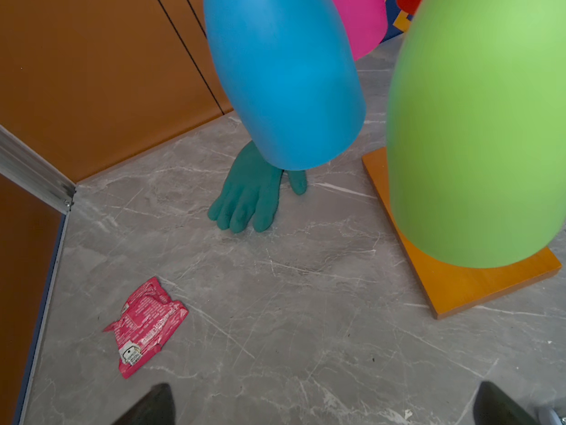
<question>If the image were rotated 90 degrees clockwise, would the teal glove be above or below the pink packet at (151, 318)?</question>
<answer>below</answer>
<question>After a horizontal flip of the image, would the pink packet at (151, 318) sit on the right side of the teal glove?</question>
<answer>yes</answer>
